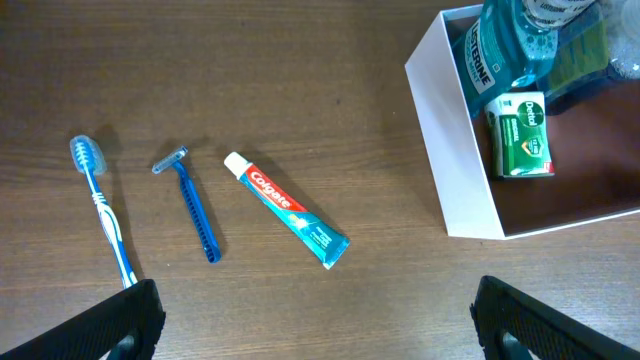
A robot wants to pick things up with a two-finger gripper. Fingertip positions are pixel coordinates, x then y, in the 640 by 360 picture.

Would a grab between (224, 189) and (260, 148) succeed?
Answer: No

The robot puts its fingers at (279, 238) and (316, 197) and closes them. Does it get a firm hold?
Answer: Yes

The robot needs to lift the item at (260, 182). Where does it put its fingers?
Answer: [[269, 223], [302, 190]]

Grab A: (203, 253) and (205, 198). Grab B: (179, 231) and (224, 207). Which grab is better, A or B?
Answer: B

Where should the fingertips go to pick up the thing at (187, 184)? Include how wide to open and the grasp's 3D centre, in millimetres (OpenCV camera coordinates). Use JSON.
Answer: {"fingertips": [[178, 213], [215, 201]], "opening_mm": 37, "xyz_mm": [-122, 26, 320]}

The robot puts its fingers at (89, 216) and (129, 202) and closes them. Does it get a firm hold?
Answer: Yes

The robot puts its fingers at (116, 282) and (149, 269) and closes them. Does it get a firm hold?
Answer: No

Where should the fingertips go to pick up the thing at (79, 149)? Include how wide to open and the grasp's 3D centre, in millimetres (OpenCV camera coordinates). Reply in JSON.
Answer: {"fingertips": [[92, 216], [125, 203]], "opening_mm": 33, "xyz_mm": [-205, 28, 313]}

